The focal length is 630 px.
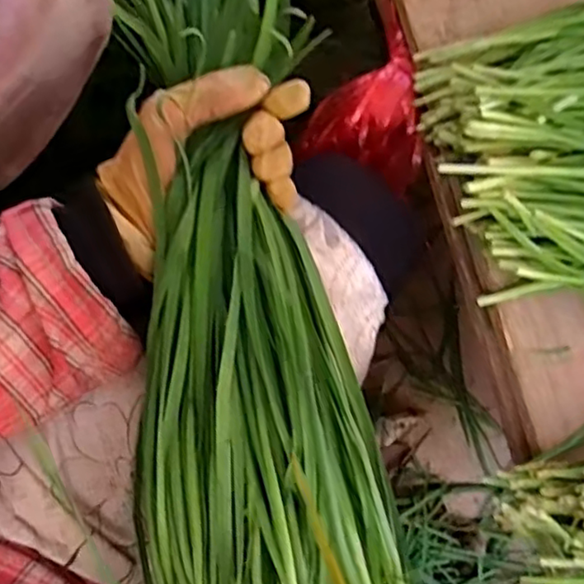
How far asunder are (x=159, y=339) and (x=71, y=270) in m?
0.054

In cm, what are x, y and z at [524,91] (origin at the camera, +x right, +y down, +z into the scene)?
(12.8, -11.0, 38.2)

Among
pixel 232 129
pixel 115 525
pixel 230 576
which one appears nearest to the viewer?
pixel 230 576

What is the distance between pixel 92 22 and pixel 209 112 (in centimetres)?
32.7

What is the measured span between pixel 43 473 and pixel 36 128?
0.428 m

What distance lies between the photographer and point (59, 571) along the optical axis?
1.062 ft

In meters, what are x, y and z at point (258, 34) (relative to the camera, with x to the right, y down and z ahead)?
(-0.019, -0.129, 0.333)

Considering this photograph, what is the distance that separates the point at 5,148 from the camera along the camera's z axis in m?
0.624

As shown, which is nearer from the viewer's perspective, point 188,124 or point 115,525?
point 188,124

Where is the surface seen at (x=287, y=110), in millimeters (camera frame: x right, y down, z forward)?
(-4, -89, 324)

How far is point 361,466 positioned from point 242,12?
0.238 m

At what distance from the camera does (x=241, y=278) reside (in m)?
0.299

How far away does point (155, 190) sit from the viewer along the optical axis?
311 millimetres

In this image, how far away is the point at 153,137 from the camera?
12.24 inches

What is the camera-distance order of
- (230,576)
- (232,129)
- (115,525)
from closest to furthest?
1. (230,576)
2. (232,129)
3. (115,525)

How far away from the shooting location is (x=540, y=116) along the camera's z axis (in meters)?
0.379

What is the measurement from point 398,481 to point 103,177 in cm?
54.3

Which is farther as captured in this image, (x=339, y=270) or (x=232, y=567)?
(x=339, y=270)

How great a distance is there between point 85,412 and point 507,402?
25.9 cm

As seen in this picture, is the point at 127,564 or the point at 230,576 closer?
the point at 230,576

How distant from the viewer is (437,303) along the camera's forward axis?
797 mm

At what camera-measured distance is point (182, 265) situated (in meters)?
0.303

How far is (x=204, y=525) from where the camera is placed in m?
0.292
